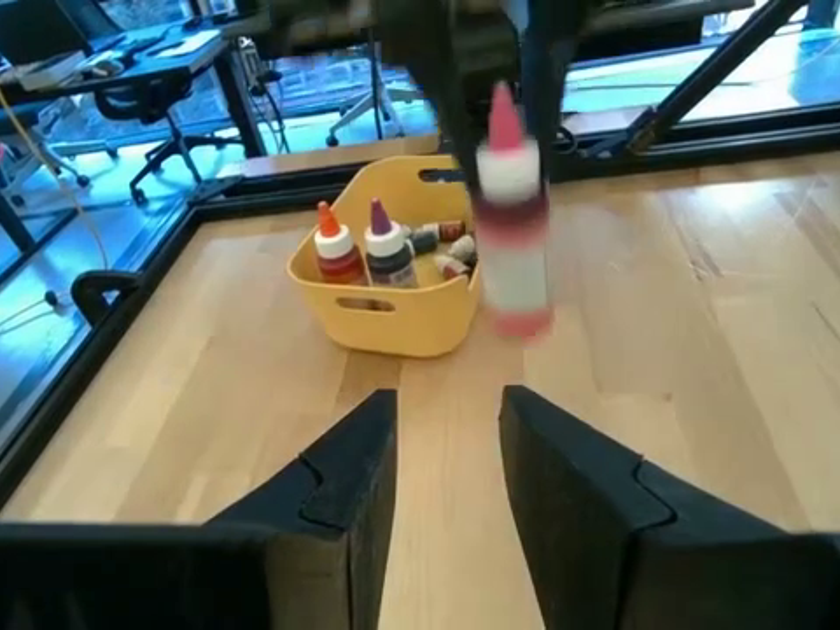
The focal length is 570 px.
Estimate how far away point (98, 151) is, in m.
3.500
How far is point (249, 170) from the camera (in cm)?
75.6
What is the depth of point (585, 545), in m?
0.068
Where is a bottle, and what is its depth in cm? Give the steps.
Location: (511, 207)
Endpoints: (475, 211), (547, 208)
Span in the image = √((547 - 475)² + (211 - 208)²) = 72 px
Physical span ≈ 3.1 cm
Distance = focal length · physical span / span in the image = 570 · 3.1 / 72 = 24.5 cm
